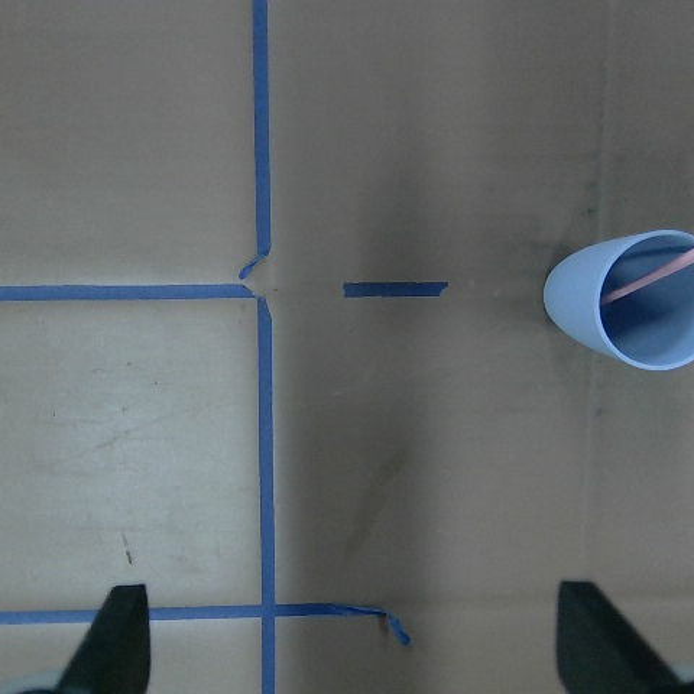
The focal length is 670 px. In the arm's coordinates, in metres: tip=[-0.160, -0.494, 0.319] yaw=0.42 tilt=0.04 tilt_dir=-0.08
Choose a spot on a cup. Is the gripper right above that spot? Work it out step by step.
Cup: pixel (658, 328)
Where the gripper would land: (305, 373)
Gap right in the image ≈ 0.225 m
Gap up in the image ≈ 0.034 m
Image right, in the arm's axes = (cos(yaw), sin(yaw)) = (cos(0.42), sin(0.42)) = (0.913, 0.408)
Image up, in the arm's axes = (-sin(yaw), cos(yaw)) = (-0.408, 0.913)
Move = gap right × image right + gap up × image up = 0.225 × (0.913, 0.408) + 0.034 × (-0.408, 0.913) = (0.192, 0.123) m
Goal = tip + move = (-0.160, -0.494) + (0.192, 0.123) = (0.032, -0.371) m
Length of the move = √(0.192² + 0.123²) = 0.228 m
Lined up (within 0.02 m)? 0.228 ≥ 0.02, so no
